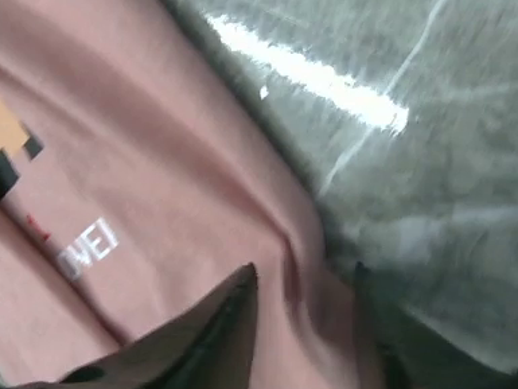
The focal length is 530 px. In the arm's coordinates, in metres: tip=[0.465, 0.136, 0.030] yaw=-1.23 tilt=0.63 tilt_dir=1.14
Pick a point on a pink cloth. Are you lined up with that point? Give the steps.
Pink cloth: pixel (155, 189)
Where the gripper would land if lowered straight down: (313, 268)
Offset right in the image ~ -0.059 m
Offset up in the image ~ 0.014 m
Image right, in the arm's axes = (cos(yaw), sin(yaw)) = (cos(-1.23), sin(-1.23)) = (0.334, -0.942)
Image up, in the arm's axes = (-sin(yaw), cos(yaw)) = (0.942, 0.334)
Move = offset right * image right + offset up * image up = -0.059 * (0.334, -0.942) + 0.014 * (0.942, 0.334) = (-0.007, 0.060) m
Target = tip + move = (0.465, 0.136) + (-0.007, 0.060) = (0.458, 0.196) m
Length of the move = sqrt((-0.007)**2 + 0.060**2) = 0.060 m
Lined up (within 0.02 m)? 0.060 >= 0.02, so no
